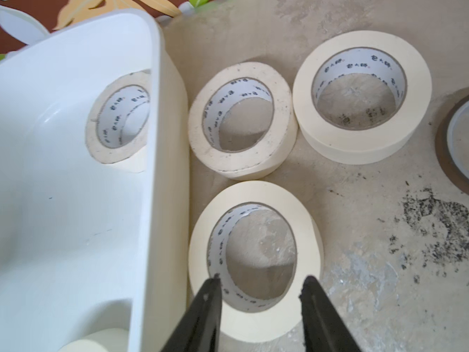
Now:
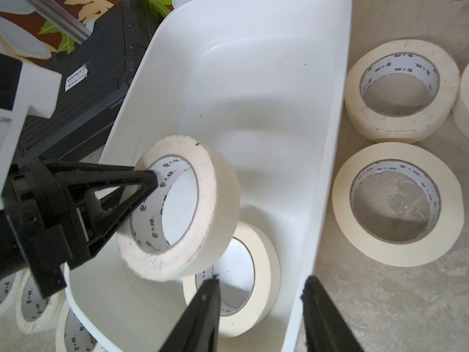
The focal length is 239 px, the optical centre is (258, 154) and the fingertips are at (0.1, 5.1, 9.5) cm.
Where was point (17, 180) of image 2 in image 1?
out of view
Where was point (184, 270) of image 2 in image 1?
out of view
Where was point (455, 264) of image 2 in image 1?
[335, 304]
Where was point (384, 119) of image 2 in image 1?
[229, 158]
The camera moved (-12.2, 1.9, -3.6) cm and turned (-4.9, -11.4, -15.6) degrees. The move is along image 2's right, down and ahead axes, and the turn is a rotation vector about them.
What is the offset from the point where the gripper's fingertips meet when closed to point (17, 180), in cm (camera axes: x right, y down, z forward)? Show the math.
Same point in image 1: out of view, so can't triangulate
Depth by eye ≈ 16.9 cm
Right of the camera ≈ -17.1 cm
Down from the camera ≈ 1.7 cm
Offset = (right, down, depth) - fingertips = (-17.1, 1.7, 16.9) - (0.1, 5.1, 9.5) = (-17.2, -3.4, 7.4) cm
Between the fingers? no
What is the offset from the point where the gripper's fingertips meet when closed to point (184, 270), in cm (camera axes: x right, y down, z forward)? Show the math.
Same point in image 1: out of view, so can't triangulate
Depth by eye ≈ 18.5 cm
Right of the camera ≈ -5.7 cm
Down from the camera ≈ 8.4 cm
Offset = (right, down, depth) - fingertips = (-5.7, 8.4, 18.5) - (0.1, 5.1, 9.5) = (-5.8, 3.3, 9.0) cm
Between the fingers? no
